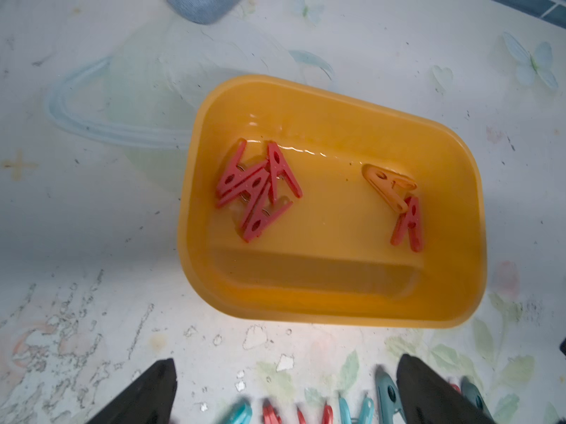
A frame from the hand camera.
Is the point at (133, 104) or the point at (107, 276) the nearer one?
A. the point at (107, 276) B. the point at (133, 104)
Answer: A
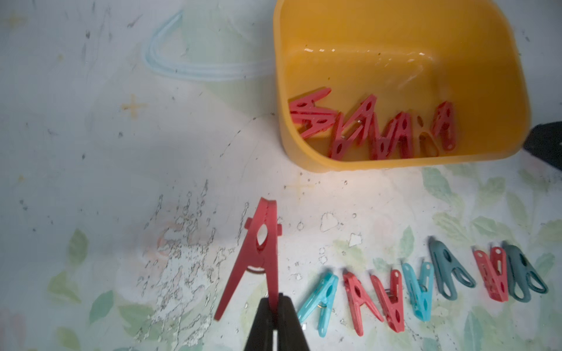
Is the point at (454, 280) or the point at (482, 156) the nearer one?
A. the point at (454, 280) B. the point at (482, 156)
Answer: B
